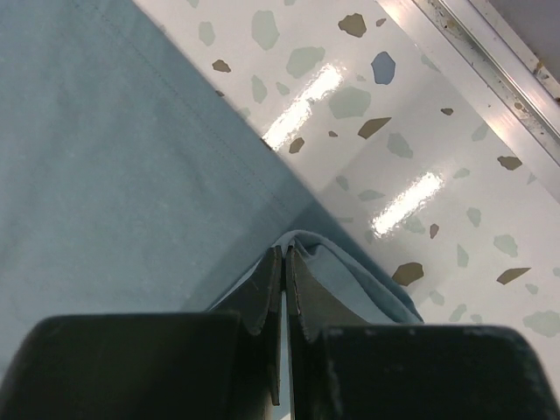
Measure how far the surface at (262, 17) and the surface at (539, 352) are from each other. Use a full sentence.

Between the surface at (262, 17) and the surface at (539, 352), the distance is 25.5cm.

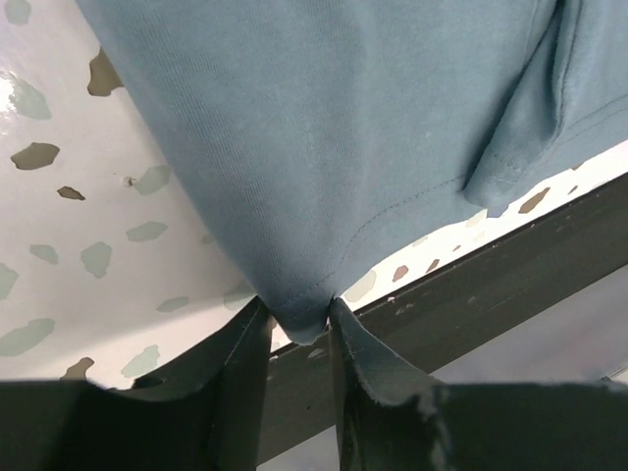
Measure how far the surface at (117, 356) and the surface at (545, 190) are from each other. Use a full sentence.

Between the surface at (117, 356) and the surface at (545, 190), the distance is 21.3cm.

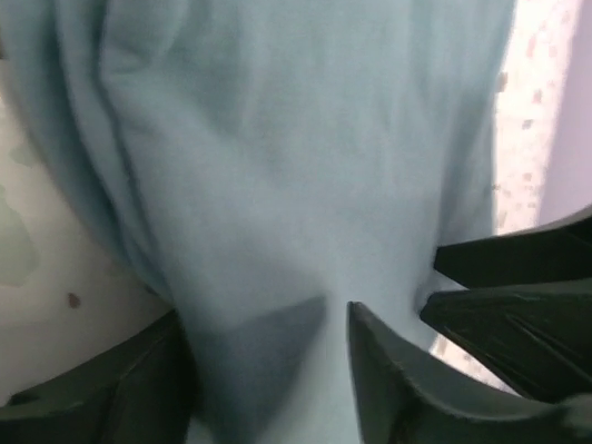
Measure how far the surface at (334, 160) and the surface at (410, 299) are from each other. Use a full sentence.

Between the surface at (334, 160) and the surface at (410, 299), the distance is 10.7cm.

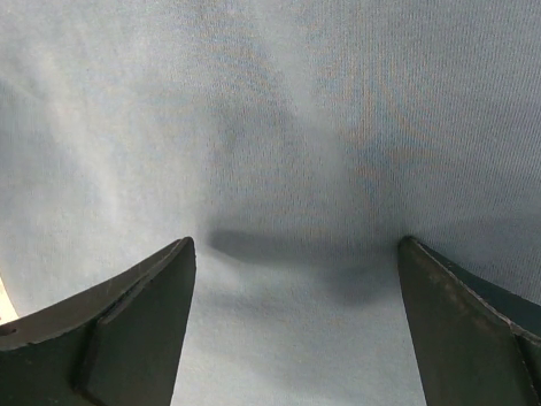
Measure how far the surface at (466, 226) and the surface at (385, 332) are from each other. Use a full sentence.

Between the surface at (466, 226) and the surface at (385, 332), the distance is 5.0cm.

